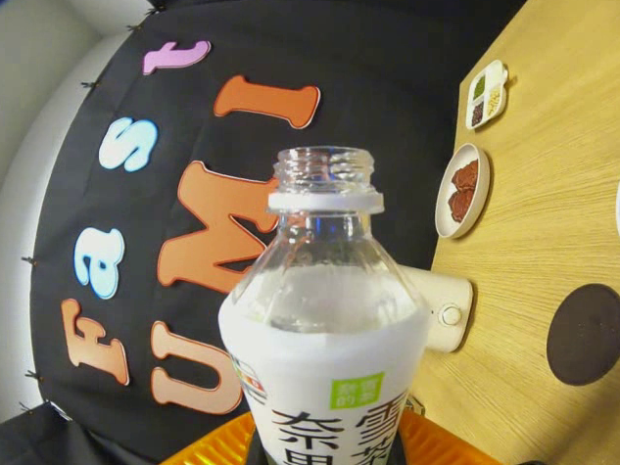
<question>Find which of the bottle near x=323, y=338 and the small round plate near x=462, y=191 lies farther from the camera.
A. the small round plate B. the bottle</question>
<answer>A</answer>
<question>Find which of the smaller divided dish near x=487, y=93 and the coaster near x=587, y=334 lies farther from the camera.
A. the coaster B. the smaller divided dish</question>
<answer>B</answer>
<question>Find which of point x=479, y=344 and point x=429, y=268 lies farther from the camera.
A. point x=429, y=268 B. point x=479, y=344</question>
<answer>A</answer>
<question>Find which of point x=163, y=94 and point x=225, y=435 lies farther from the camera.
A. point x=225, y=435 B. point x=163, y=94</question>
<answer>B</answer>
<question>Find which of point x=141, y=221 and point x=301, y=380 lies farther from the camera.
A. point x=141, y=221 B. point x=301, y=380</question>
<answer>A</answer>
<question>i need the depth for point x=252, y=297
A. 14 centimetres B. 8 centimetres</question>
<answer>B</answer>
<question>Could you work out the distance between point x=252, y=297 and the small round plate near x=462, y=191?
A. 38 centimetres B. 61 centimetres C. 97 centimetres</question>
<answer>B</answer>
